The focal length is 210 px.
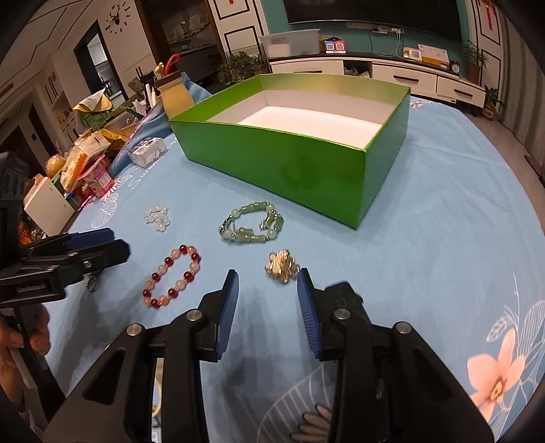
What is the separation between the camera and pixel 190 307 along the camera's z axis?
0.146 m

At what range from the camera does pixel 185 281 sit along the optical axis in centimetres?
16.0

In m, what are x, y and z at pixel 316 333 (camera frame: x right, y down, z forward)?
(0.018, 0.043, 0.071)

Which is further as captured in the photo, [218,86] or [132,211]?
[218,86]

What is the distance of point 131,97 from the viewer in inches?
17.39

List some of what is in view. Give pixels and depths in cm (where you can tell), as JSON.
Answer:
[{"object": "green box", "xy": [293, 170], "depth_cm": 16.1}, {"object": "little gold flower brooch", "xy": [282, 266], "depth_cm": 14.1}, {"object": "jade bracelet", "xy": [252, 227]}]

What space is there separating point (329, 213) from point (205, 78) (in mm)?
3706

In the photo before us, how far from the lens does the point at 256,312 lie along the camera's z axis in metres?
0.135

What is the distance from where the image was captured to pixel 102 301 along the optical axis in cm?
16.2

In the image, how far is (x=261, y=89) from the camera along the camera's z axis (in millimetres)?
346

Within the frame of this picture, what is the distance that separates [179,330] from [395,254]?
0.489 ft

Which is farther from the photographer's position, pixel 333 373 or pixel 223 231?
pixel 223 231

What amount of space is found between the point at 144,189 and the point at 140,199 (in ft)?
0.078

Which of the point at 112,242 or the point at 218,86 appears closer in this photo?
the point at 112,242

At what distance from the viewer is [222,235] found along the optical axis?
17.9 cm

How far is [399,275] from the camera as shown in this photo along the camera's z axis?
127 mm

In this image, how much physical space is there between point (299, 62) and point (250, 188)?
1.660 meters

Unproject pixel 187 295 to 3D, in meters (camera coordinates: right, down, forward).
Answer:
(-0.066, 0.060, 0.153)
